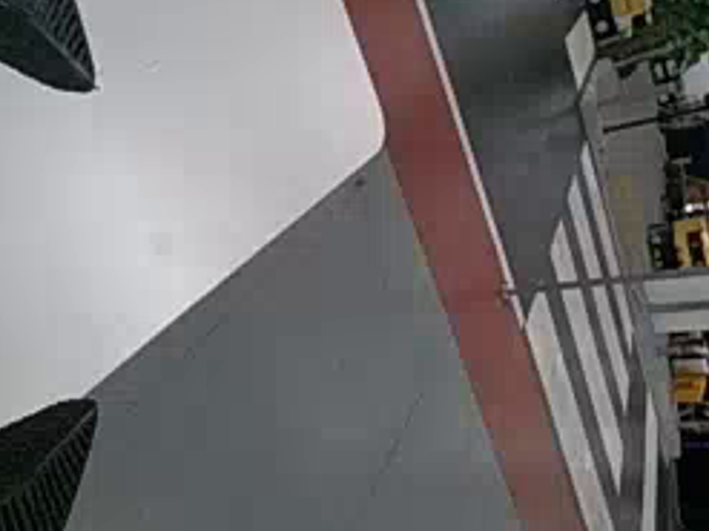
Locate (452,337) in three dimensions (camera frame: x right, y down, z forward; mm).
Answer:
(417, 306, 2700)

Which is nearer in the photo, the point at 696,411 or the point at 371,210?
the point at 371,210

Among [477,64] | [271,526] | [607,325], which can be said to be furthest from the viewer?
[607,325]

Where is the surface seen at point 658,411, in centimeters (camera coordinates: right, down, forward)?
(357.1, 171.5, 742.5)

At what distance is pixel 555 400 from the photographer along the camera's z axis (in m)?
3.94

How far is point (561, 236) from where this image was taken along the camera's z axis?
15.384 ft

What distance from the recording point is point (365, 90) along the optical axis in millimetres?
588

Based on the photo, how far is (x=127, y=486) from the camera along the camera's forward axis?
123.0 cm

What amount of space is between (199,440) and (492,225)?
234.1 cm

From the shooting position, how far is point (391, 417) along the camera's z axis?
2.16 metres

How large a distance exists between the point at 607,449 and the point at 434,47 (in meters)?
3.57

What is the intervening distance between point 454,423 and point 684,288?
5.49 m

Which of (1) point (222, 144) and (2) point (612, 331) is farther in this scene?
(2) point (612, 331)

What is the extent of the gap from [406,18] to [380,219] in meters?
1.07

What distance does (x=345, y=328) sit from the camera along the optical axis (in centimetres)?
198.2

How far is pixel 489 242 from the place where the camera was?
3309mm

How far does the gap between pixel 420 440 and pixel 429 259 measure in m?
0.73

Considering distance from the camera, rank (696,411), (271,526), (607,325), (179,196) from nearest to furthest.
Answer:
(179,196), (271,526), (607,325), (696,411)

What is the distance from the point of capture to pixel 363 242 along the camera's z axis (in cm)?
215.4

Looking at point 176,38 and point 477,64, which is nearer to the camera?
point 176,38

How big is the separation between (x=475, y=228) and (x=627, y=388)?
3.86 meters

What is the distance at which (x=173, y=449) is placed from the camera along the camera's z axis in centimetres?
133.7

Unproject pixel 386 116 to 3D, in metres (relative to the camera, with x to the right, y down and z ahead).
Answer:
(0.124, -0.592, 2.451)
